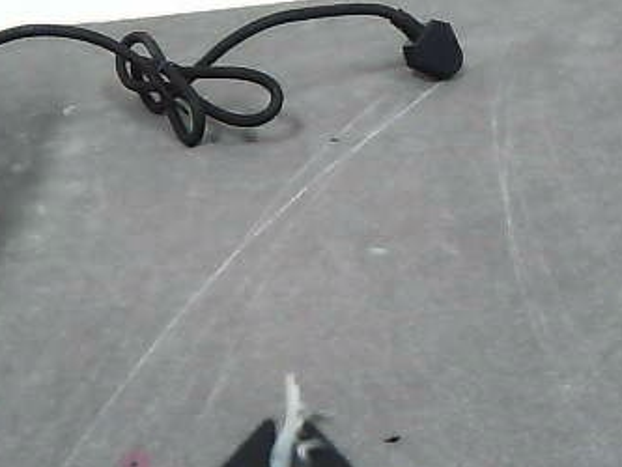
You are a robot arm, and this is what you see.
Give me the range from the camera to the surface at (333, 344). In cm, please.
33.4 centimeters.
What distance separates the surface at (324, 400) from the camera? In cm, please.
30.7 centimeters.
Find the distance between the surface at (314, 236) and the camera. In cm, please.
40.7 centimeters.
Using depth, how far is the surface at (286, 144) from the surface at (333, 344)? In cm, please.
19.1 centimeters.
